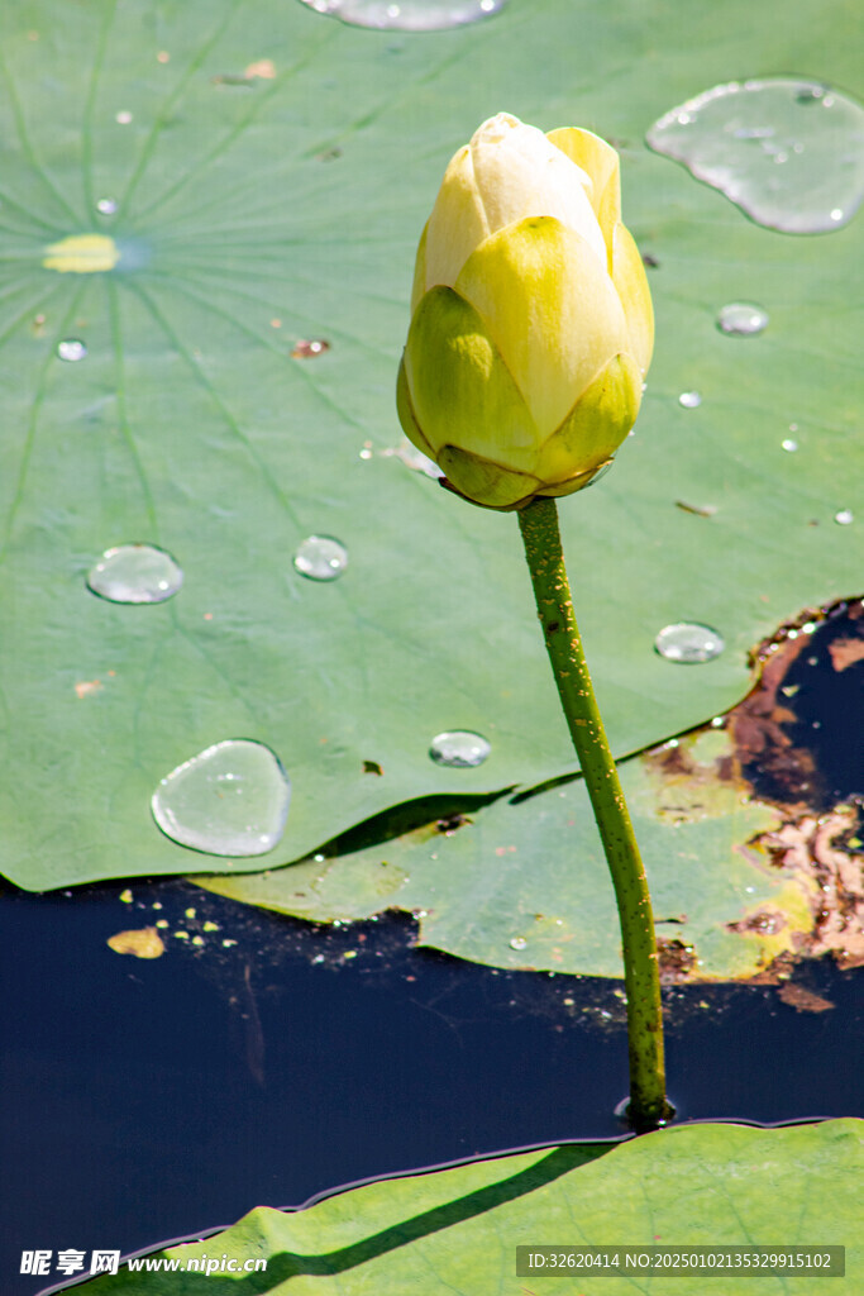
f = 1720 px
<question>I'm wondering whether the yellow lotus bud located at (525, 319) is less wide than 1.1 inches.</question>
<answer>no</answer>
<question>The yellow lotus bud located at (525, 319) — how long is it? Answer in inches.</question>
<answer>4 inches</answer>
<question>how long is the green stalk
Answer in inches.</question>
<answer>7 inches</answer>
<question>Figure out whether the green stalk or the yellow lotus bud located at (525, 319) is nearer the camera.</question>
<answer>the yellow lotus bud</answer>
